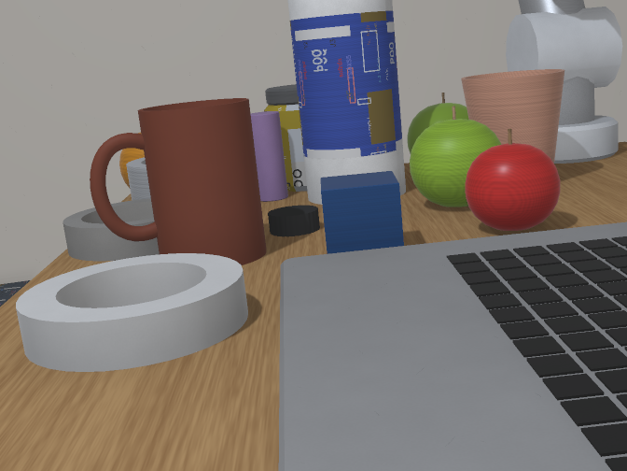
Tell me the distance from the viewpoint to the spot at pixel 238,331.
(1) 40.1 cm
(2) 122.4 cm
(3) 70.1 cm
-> 1
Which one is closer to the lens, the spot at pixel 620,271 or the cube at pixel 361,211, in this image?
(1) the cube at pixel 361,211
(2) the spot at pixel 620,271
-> 2
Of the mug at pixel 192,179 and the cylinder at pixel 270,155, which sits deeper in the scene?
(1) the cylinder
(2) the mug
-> 1
